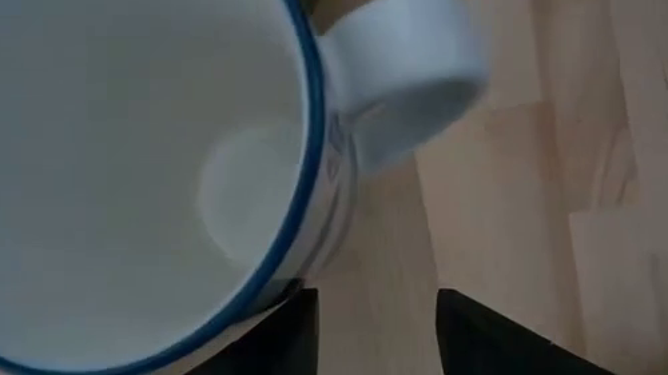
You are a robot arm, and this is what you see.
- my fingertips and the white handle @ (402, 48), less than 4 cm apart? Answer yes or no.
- No
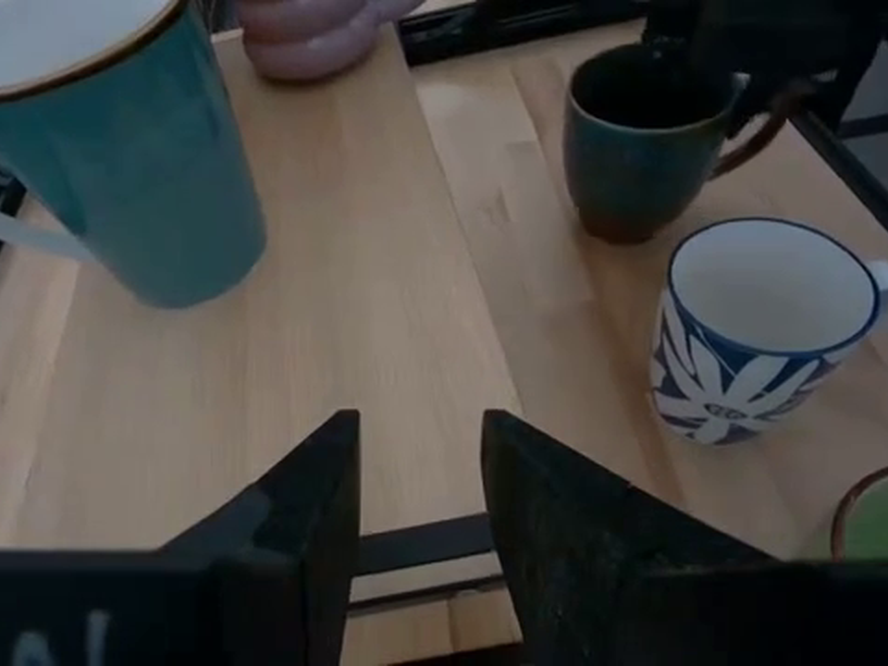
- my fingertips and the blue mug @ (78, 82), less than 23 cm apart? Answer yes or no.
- Yes
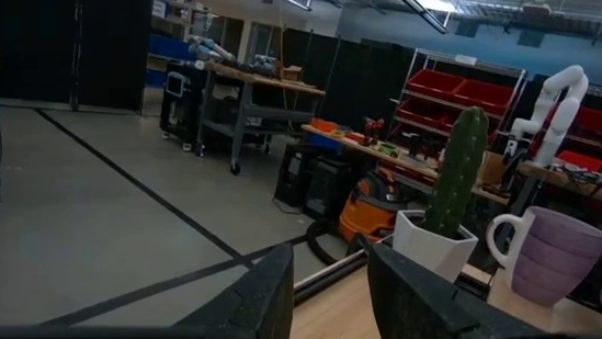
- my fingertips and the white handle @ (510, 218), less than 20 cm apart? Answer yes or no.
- No
